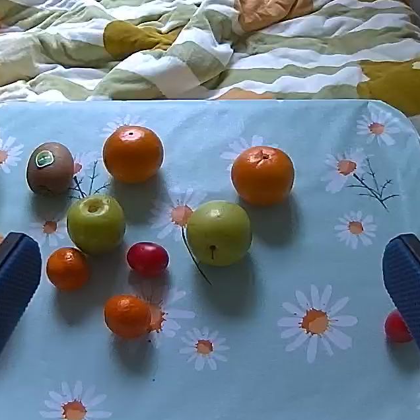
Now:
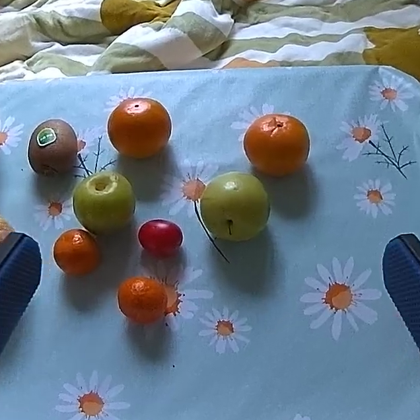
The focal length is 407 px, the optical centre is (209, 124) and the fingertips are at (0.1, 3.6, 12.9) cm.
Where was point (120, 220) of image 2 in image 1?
[110, 241]
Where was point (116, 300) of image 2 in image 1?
[103, 316]
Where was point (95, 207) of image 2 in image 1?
[87, 227]
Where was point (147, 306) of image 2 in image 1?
[131, 322]
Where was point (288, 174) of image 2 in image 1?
[272, 204]
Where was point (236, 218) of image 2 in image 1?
[219, 245]
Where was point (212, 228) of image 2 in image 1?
[197, 252]
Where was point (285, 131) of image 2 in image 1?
[271, 163]
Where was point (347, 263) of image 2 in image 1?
[325, 290]
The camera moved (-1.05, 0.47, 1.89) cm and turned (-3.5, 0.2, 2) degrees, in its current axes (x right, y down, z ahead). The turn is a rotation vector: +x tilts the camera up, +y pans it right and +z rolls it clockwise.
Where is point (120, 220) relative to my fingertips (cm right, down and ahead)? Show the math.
Match in image 1: (110, 241)
Lens distortion: small
Corrected for the turn = (110, 241) rotated by (3.5, -0.2, -2) degrees = (114, 218)
Disparity in x = 114 - 120 = -6 px, too small to triangulate
Depth ≈ 30.7 cm
Right of the camera ≈ -6.9 cm
Down from the camera ≈ 7.5 cm
Offset = (right, down, depth) - fingertips = (-6.9, 7.5, 30.7) - (0.1, 3.6, 12.9) = (-7.0, 3.9, 17.8) cm
Would the fingertips close on that exact spot? no
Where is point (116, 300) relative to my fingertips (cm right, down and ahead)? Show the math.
Match in image 1: (103, 316)
Lens distortion: too large to triangulate
Depth ≈ 29.1 cm
Right of the camera ≈ -7.2 cm
Down from the camera ≈ 13.8 cm
Offset = (right, down, depth) - fingertips = (-7.2, 13.8, 29.1) - (0.1, 3.6, 12.9) = (-7.3, 10.2, 16.2) cm
Would the fingertips close on that exact spot? no
